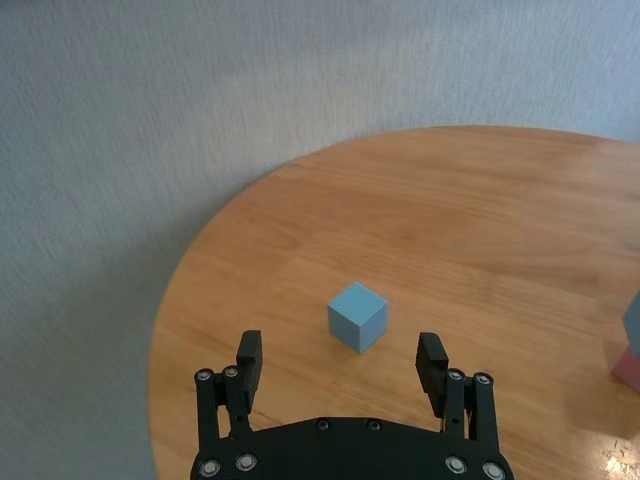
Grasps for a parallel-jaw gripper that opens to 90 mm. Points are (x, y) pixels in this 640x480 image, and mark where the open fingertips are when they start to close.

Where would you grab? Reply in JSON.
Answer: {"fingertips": [[310, 344], [404, 310]]}

